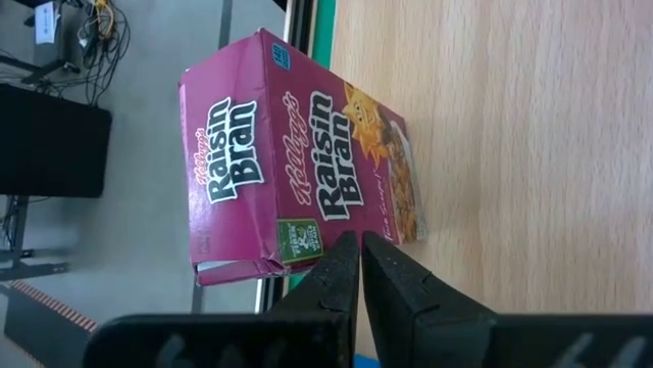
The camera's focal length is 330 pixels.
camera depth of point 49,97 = 184.8 centimeters
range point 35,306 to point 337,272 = 324.5 centimeters
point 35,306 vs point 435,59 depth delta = 217.9 centimeters
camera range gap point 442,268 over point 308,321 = 14.2 centimeters
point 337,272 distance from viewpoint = 7.5 centimeters
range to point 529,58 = 16.8 centimeters
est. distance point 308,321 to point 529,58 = 18.7 centimeters
